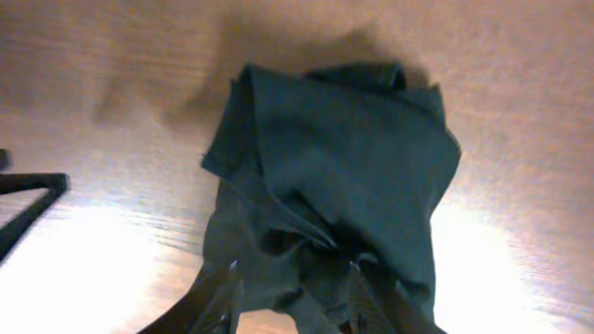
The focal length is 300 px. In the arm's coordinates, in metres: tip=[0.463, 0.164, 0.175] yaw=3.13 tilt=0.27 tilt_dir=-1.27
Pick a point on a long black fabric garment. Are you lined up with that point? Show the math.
Long black fabric garment: pixel (332, 157)
Where the gripper would land: (311, 179)
Gap right in the picture ≈ 0.017 m
Gap up in the picture ≈ 0.017 m
Picture right, in the arm's axes = (cos(yaw), sin(yaw)) = (cos(3.13), sin(3.13)) = (-1.000, 0.012)
Picture up, in the arm's axes = (-sin(yaw), cos(yaw)) = (-0.012, -1.000)
Move = gap right * picture right + gap up * picture up = 0.017 * (-1.000, 0.012) + 0.017 * (-0.012, -1.000) = (-0.017, -0.017) m
New position = tip + move = (0.463, 0.164) + (-0.017, -0.017) = (0.446, 0.147) m
Distance to move = sqrt((-0.017)^2 + (-0.017)^2) = 0.024 m
Lined up (within 0.02 m)? 0.024 >= 0.02, so no
